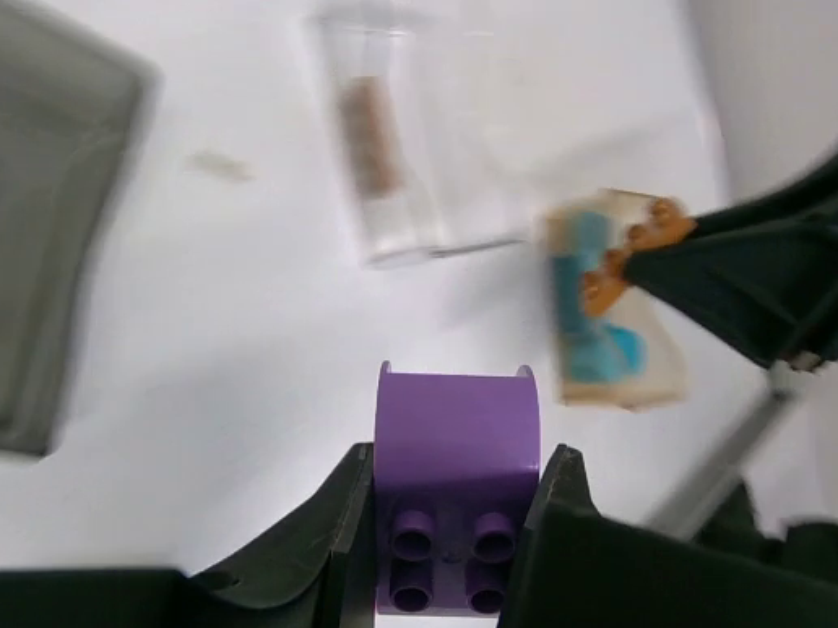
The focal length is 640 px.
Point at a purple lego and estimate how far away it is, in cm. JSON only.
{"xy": [458, 437], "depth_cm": 12.2}
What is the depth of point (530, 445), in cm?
12.2
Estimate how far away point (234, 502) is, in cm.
33.8
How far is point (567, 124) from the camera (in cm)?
52.4
